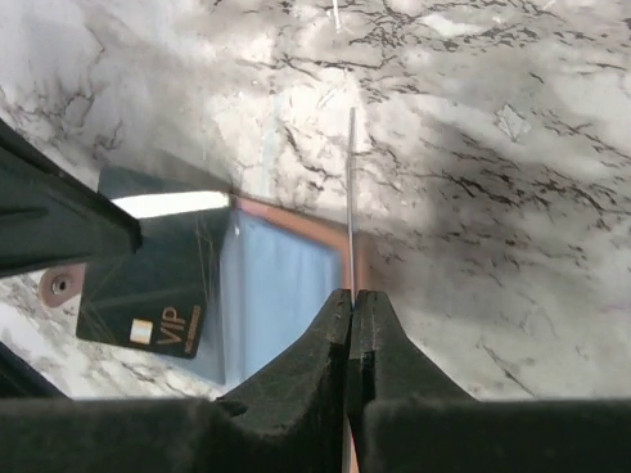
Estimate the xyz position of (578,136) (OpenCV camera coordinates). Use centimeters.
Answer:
(7.8, -2.9, 15.6)

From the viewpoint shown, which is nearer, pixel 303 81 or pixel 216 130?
pixel 303 81

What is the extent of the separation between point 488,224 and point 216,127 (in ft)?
0.421

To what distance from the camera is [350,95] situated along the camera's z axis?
0.662 feet

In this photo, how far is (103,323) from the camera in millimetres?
266

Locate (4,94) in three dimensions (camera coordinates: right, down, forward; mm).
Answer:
(-182, -84, 352)

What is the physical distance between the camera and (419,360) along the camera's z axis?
9.3cm

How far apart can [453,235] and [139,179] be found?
172 millimetres

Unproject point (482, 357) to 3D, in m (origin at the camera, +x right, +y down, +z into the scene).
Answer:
(0.061, 0.044, 0.196)

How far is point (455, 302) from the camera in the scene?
0.197m

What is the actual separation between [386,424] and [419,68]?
0.167m

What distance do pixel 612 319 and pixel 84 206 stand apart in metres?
0.201

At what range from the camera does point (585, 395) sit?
0.176 m

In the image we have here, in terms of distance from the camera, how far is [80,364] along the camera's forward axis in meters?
0.389

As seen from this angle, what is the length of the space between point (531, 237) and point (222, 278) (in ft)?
0.465

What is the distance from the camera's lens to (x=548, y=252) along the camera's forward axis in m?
0.171

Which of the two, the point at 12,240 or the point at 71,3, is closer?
the point at 12,240

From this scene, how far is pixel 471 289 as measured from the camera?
0.629ft

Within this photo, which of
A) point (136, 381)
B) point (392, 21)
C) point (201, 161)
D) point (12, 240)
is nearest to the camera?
point (392, 21)

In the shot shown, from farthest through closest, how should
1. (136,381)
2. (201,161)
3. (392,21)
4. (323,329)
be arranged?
1. (136,381)
2. (201,161)
3. (392,21)
4. (323,329)

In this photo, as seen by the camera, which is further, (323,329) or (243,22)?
(243,22)

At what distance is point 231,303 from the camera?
0.261m
